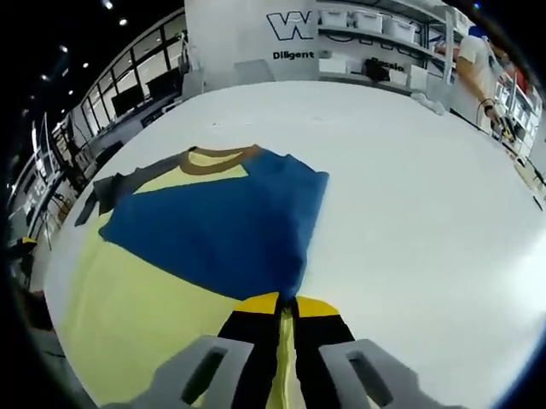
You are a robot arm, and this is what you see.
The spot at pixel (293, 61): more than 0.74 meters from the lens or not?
yes
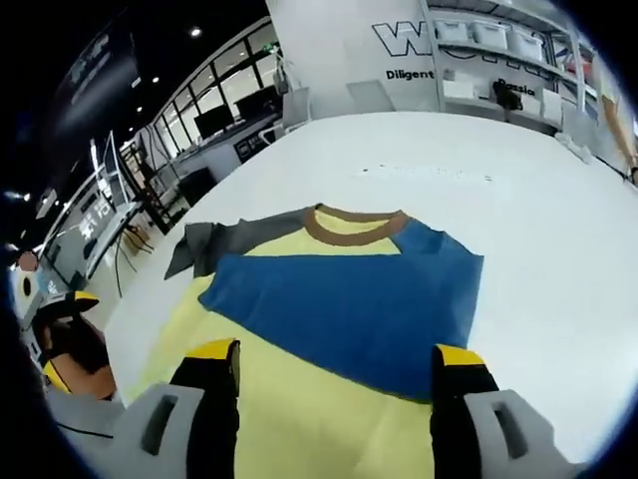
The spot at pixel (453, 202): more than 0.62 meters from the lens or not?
no
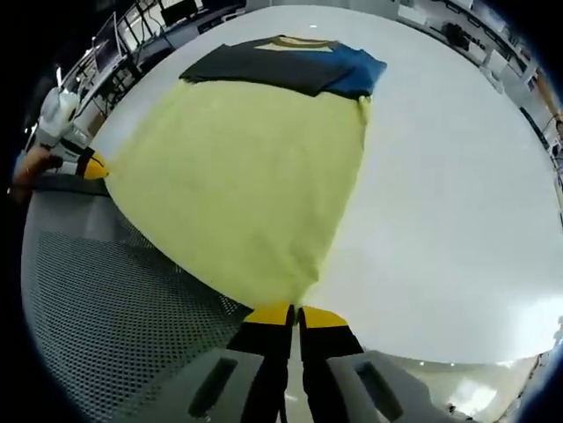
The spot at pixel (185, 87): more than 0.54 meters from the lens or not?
no
